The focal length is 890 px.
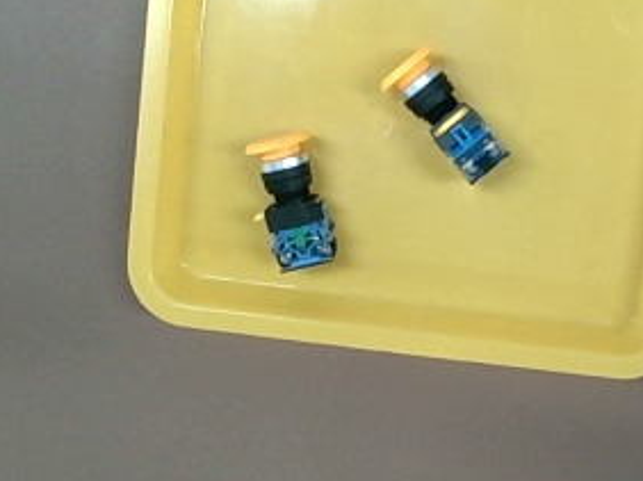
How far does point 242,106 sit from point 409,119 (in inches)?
4.01

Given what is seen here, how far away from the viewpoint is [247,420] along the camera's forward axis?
57.7 centimetres

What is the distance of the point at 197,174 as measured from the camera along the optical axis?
1.824 ft

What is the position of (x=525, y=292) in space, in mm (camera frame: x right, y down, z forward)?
(127, 33, 541)

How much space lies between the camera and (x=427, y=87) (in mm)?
496

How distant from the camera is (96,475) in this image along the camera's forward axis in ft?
1.96

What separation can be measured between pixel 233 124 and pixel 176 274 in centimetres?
9.9

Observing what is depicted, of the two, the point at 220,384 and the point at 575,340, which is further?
the point at 220,384

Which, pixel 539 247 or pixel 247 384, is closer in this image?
pixel 539 247

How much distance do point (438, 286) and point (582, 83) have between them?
0.15 metres

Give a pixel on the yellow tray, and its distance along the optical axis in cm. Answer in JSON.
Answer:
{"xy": [612, 12], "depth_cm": 50.4}

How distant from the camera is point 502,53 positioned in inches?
20.38

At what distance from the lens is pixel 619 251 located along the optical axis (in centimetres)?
52.8

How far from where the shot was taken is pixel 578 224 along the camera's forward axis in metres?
0.53

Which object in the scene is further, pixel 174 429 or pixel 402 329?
pixel 174 429

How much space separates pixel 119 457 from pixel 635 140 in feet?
1.25

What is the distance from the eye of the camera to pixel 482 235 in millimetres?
538

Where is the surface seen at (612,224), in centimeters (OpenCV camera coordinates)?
(17.9, -1.0, 52.6)
